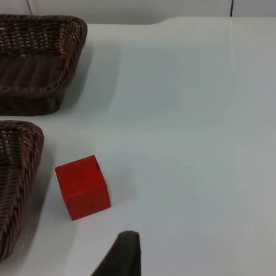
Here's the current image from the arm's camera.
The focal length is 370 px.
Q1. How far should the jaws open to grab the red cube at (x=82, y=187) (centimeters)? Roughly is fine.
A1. 5

